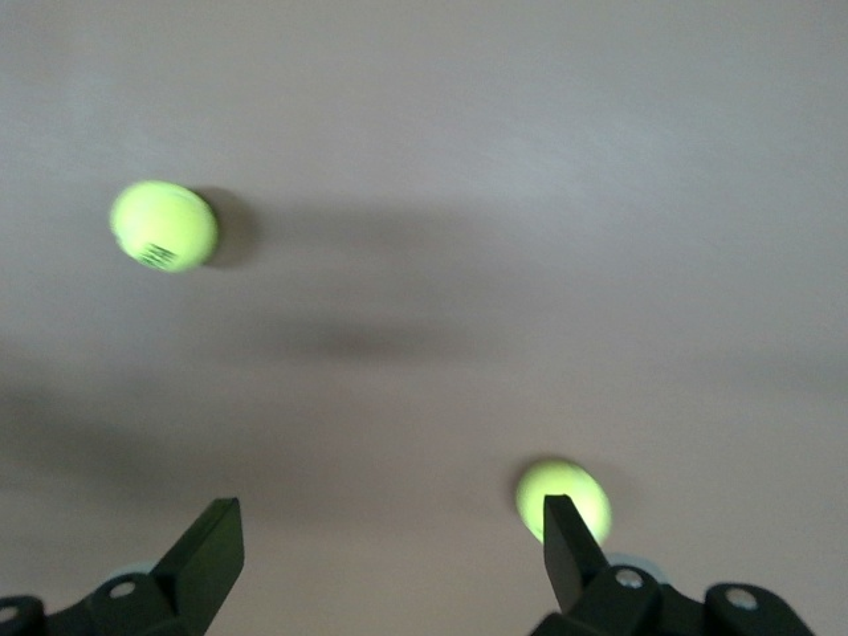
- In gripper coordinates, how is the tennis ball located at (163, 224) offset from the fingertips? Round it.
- 18 cm to the left, 10 cm up, 22 cm forward
